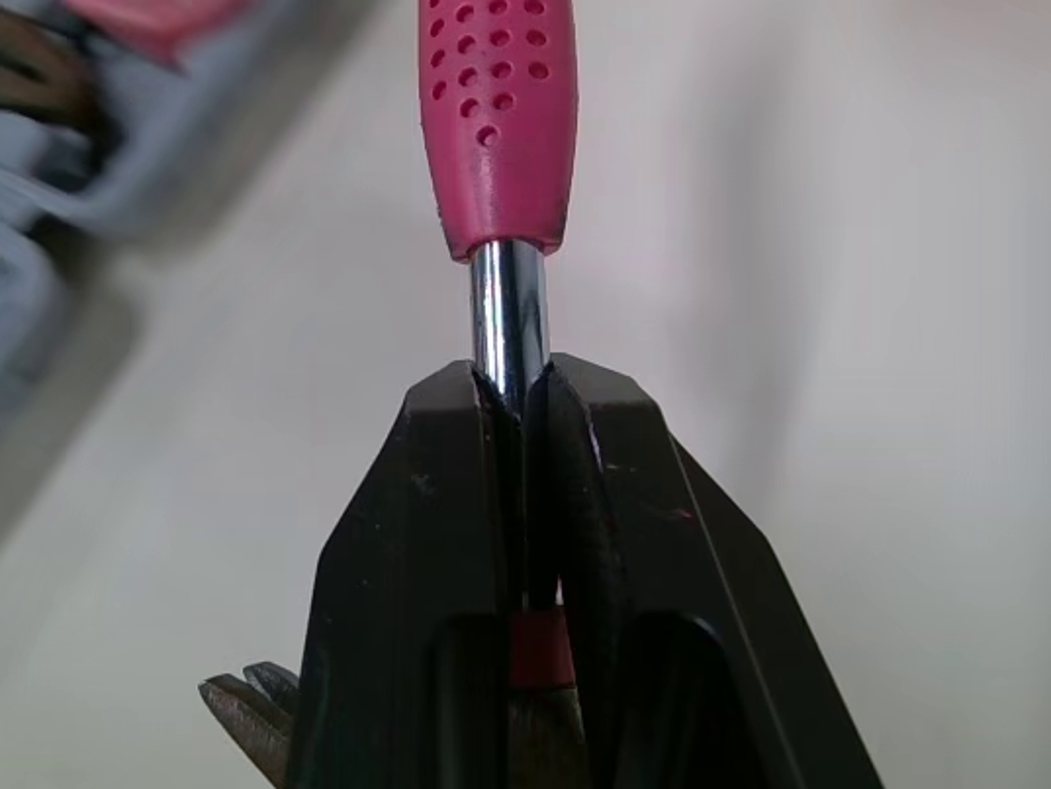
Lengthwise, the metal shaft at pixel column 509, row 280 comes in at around 23 millimetres.
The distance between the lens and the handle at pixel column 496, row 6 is 109 millimetres.
